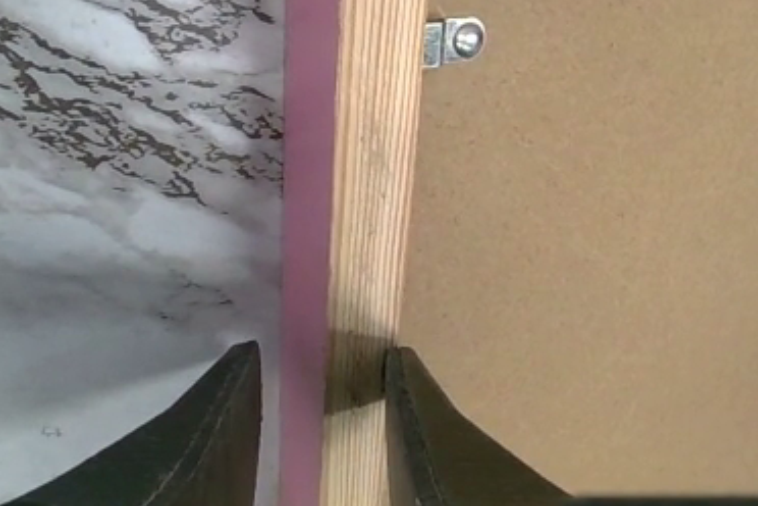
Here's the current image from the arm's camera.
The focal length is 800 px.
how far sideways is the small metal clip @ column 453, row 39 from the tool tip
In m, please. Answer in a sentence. Seen from the wrist camera, the small metal clip @ column 453, row 39 is offset from the fingertips by 0.024 m right.
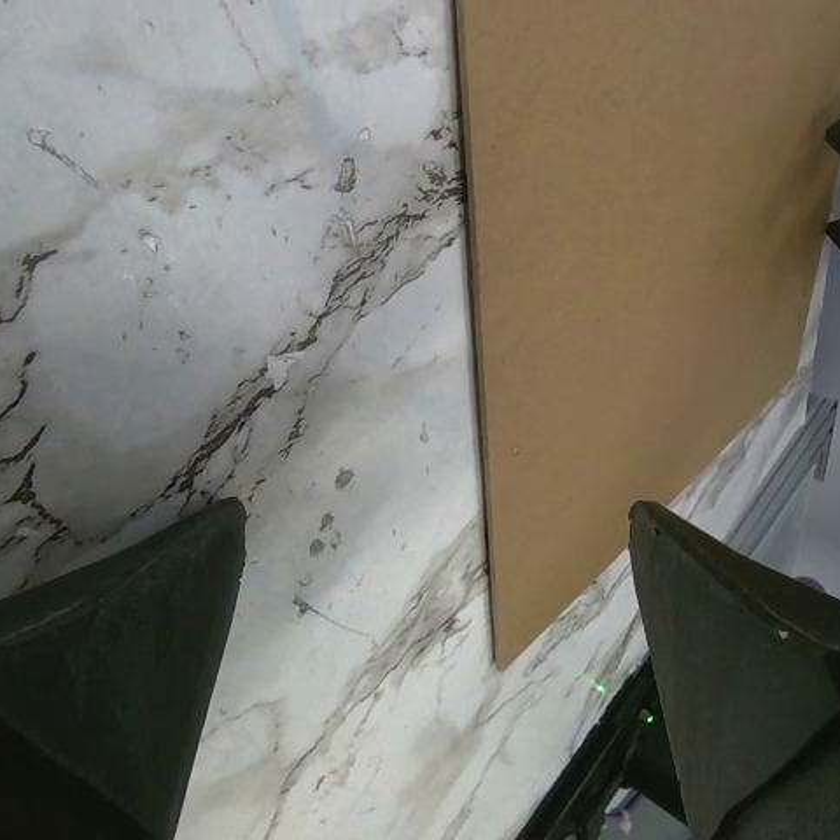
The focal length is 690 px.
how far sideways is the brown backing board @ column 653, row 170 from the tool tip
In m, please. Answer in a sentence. Seen from the wrist camera, the brown backing board is offset from the fingertips by 0.072 m right.
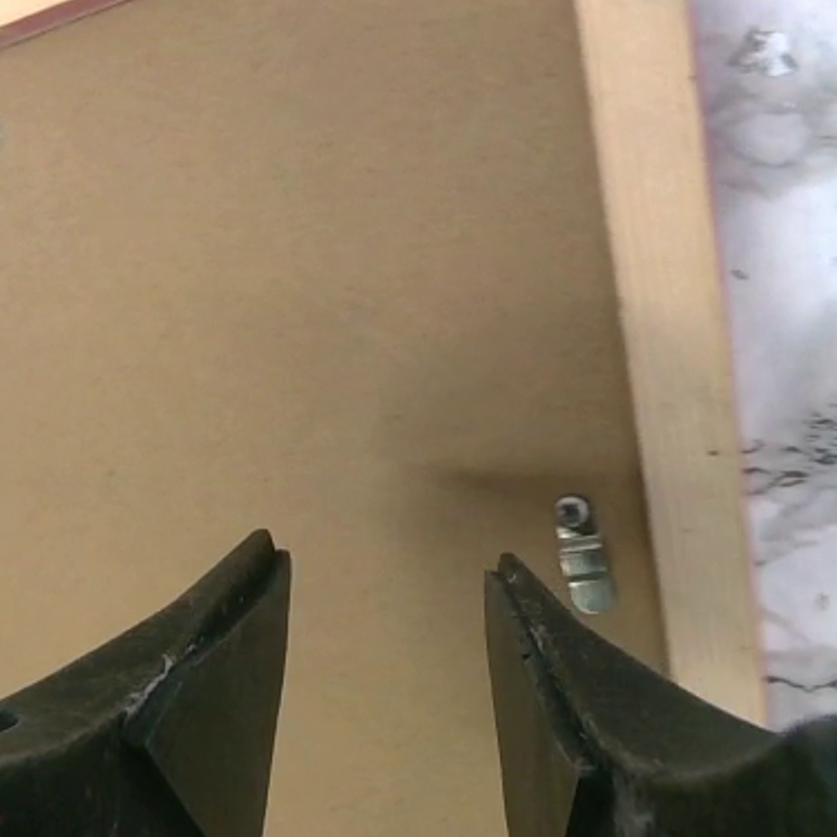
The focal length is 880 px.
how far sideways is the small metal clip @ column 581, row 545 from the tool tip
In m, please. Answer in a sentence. Seen from the wrist camera, the small metal clip @ column 581, row 545 is offset from the fingertips by 0.038 m right.
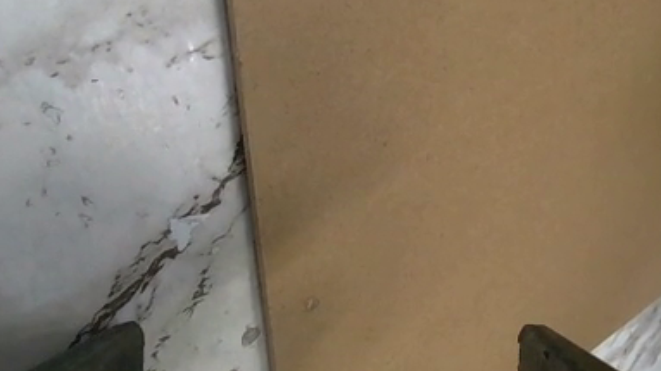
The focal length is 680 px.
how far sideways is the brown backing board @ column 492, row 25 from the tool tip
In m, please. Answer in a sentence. Seen from the wrist camera, the brown backing board is offset from the fingertips by 0.046 m right.
